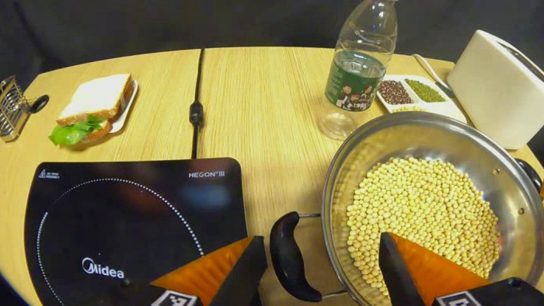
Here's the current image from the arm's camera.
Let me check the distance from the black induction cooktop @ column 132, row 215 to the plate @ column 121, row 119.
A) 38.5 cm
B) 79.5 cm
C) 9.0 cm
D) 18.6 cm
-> D
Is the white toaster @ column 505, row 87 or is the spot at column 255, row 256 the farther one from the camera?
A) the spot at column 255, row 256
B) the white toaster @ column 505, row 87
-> B
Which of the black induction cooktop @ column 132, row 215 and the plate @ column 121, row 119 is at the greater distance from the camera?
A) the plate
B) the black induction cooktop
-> A
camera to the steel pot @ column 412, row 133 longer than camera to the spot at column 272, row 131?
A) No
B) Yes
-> A
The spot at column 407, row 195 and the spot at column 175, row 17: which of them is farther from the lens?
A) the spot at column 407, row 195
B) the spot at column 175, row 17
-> B
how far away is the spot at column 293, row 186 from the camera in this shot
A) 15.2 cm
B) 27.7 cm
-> B
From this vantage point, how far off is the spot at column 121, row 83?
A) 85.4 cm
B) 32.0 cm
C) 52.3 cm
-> B
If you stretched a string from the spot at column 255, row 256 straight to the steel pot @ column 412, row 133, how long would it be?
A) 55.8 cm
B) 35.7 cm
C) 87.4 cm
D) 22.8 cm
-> D
